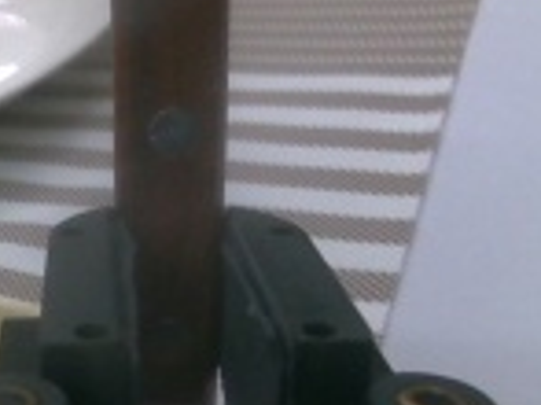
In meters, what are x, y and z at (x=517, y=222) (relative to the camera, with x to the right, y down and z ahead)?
(0.067, 0.006, 0.243)

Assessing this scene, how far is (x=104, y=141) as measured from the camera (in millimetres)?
304

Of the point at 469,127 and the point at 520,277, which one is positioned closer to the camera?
the point at 520,277

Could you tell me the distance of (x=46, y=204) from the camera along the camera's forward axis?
27.8 cm

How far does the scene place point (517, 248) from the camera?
0.771 ft

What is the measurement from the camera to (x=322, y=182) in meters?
0.267

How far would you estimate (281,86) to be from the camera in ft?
1.040

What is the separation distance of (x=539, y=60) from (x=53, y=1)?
212mm

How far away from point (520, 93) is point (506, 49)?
29mm

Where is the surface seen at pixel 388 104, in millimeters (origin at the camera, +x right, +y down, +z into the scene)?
(39, -34, 296)

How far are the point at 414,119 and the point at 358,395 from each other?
22.1cm

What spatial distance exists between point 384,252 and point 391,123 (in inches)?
2.52

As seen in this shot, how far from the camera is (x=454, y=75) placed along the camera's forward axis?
305 millimetres

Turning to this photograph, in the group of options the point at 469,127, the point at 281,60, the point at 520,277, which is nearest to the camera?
the point at 520,277

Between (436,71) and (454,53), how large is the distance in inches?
0.56

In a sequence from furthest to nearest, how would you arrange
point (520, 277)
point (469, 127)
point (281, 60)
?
point (281, 60) > point (469, 127) > point (520, 277)

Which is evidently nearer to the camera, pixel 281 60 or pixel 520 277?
pixel 520 277

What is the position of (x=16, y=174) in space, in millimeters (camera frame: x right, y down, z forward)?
(-97, -11, 295)

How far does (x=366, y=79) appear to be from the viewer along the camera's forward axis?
31.1 centimetres

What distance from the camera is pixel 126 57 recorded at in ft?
0.274

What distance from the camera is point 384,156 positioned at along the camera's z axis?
274 mm
